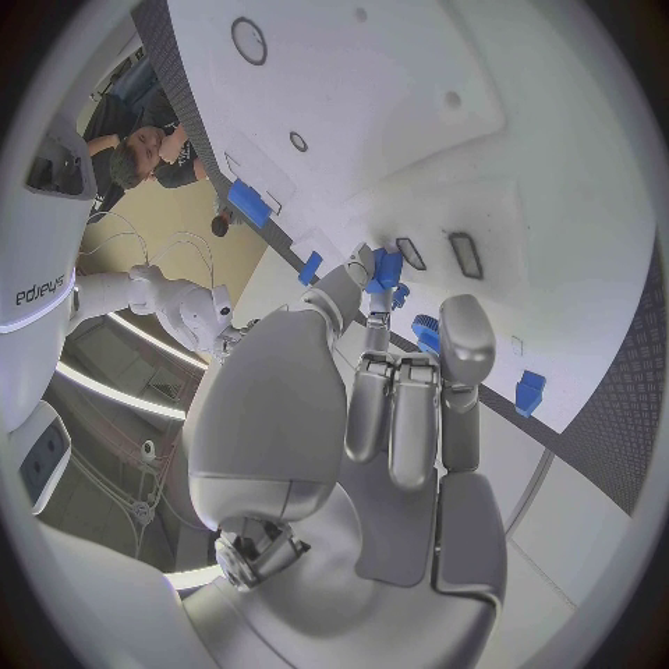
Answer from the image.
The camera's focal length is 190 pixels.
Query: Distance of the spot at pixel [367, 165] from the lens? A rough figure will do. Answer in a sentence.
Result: Seen from the camera, the spot at pixel [367, 165] lies at a depth of 0.07 m.
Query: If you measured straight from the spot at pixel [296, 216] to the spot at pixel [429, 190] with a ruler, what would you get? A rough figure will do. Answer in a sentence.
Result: The 3D distance between the spot at pixel [296, 216] and the spot at pixel [429, 190] comes to 0.18 m.
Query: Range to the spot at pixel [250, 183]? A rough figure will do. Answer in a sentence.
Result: From the viewpoint of this photo, the spot at pixel [250, 183] is 0.16 m away.
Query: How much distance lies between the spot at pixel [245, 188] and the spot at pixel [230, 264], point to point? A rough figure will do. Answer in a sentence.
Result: The Euclidean distance from the spot at pixel [245, 188] to the spot at pixel [230, 264] measures 2.22 m.
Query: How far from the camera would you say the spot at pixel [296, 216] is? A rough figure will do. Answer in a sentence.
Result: Relative to the camera, the spot at pixel [296, 216] sits at a depth of 0.21 m.
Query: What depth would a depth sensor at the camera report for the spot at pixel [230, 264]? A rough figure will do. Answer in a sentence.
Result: Looking through the camera, the spot at pixel [230, 264] is about 2.00 m away.
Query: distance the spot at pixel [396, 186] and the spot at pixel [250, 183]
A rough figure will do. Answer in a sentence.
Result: The distance separating the spot at pixel [396, 186] and the spot at pixel [250, 183] is roughly 0.16 m.
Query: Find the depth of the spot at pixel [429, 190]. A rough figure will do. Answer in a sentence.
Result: By my estimate, the spot at pixel [429, 190] is 0.06 m from the camera.
